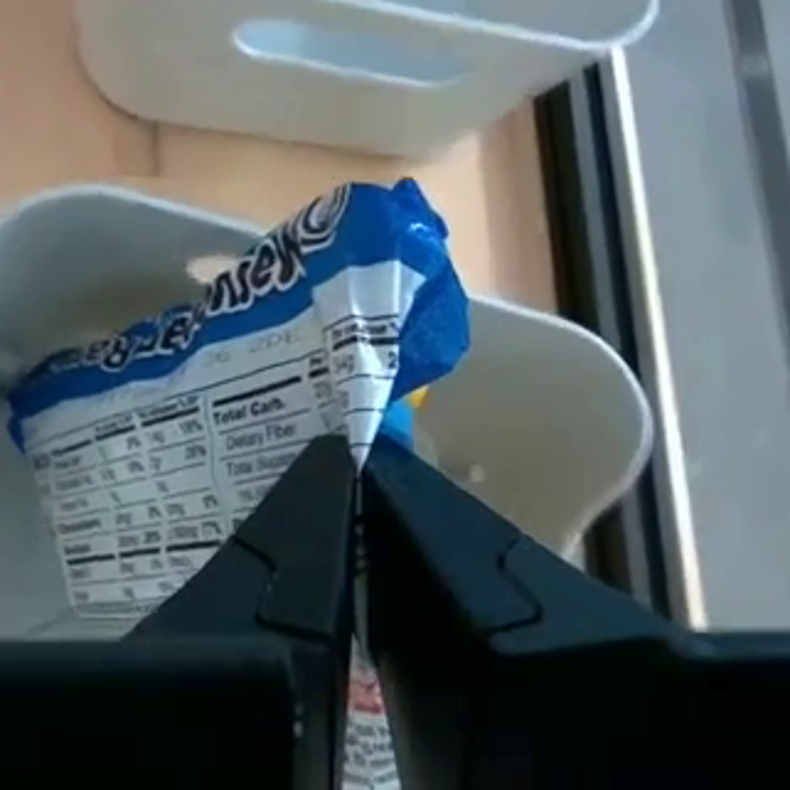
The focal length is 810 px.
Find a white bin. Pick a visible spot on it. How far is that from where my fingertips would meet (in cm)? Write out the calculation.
Where the fingertips would meet: pixel (370, 480), depth ≈ 10.9 cm
White bin: pixel (348, 25), depth ≈ 17.1 cm
Forward = object depth − fingertip depth = 17.1 − 10.9 = 6.2 cm
Right of the fingertips ≈ 0.1 cm
Down from the fingertips ≈ -8.6 cm
Straight-line distance = √(forward² + right² + down²) = √(6.2² + 0.1² + (-8.6)²) = 10.6 cm
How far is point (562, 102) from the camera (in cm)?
26.5
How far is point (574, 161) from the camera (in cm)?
26.1
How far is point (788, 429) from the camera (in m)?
1.37
